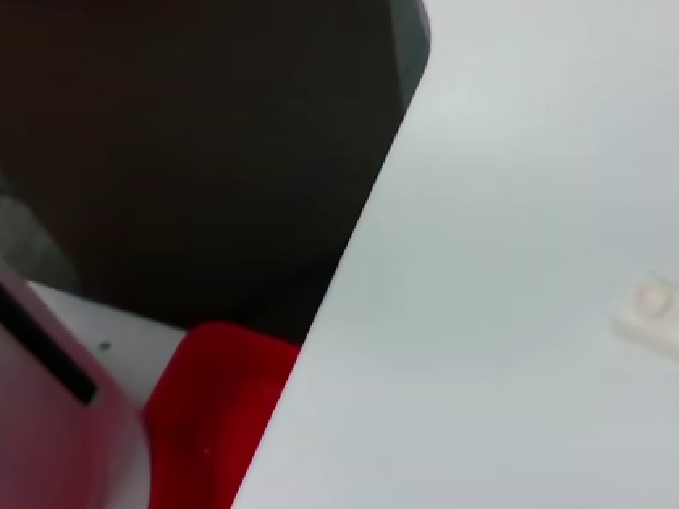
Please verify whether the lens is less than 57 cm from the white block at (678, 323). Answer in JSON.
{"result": true}
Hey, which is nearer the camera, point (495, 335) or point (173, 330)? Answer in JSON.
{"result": "point (495, 335)"}
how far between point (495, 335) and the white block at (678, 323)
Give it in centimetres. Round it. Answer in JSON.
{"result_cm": 5}
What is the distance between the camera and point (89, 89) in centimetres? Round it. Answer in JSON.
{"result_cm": 84}
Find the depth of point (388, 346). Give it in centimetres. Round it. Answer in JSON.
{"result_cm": 28}
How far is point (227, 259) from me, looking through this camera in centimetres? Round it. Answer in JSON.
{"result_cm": 109}
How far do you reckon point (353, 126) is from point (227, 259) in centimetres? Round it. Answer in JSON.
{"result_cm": 20}
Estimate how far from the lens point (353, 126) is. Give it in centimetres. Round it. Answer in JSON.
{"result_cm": 106}
